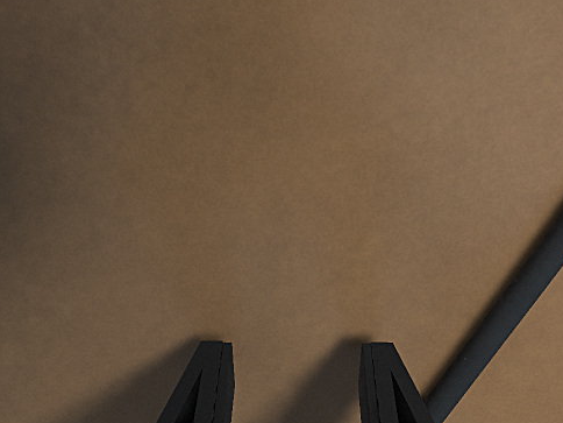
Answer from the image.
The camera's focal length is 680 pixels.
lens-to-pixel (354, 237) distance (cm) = 13
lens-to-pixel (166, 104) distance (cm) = 11
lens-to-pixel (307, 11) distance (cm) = 11
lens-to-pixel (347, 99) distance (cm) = 11
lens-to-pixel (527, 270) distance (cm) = 13
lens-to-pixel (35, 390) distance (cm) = 14
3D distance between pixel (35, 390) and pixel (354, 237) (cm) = 7
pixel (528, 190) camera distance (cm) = 12
